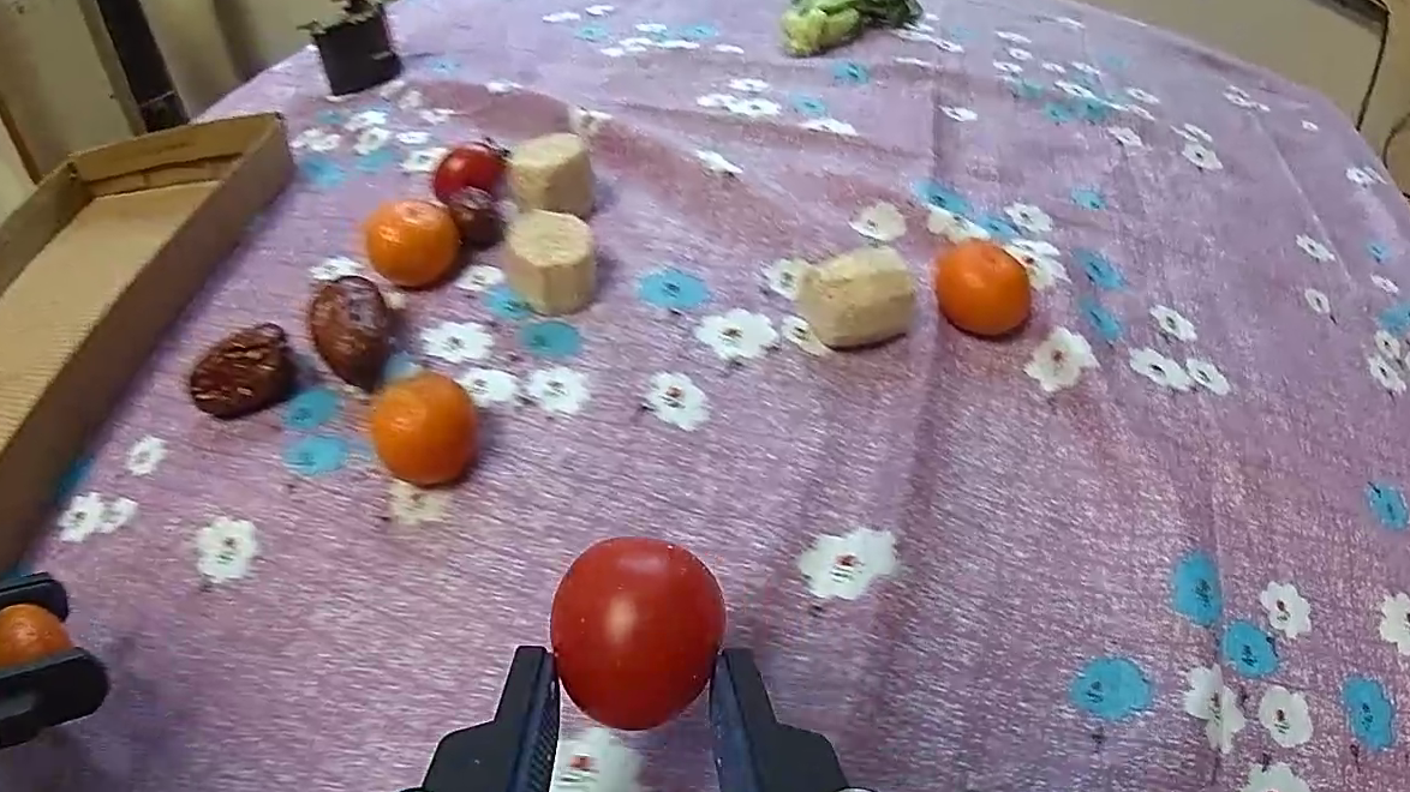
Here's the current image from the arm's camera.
To grasp the red tomato located at column 637, row 647, the gripper must open about 0.029 meters.
The distance between the lens and the red tomato located at column 637, row 647 is 0.113 meters.
Of the two, the green vegetable located at column 838, row 3 and the mandarin located at column 22, row 635, the one nearest the camera is the mandarin.
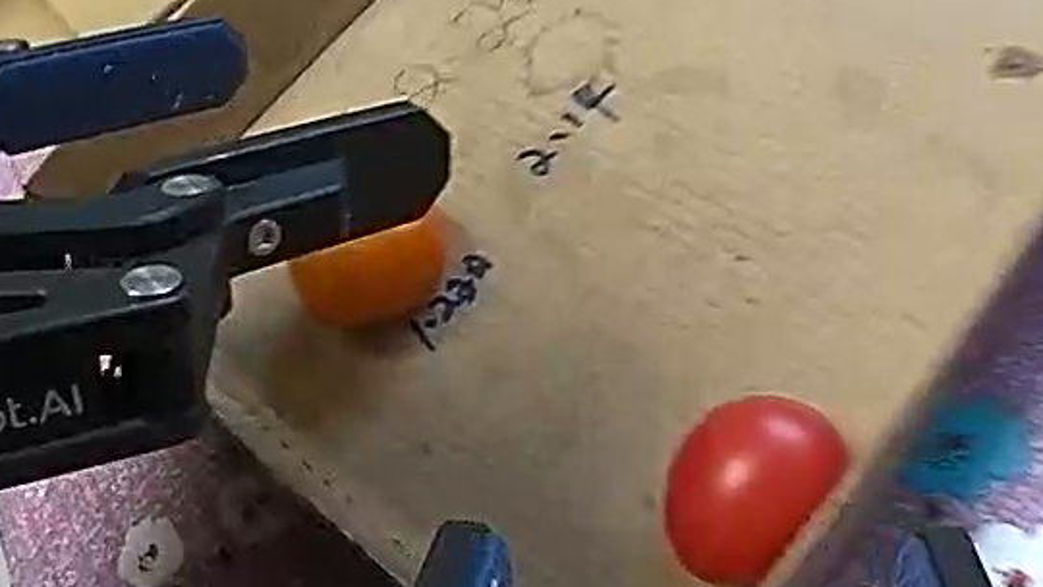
The distance between the lens and the red tomato located at column 754, row 487 is 0.183 meters.
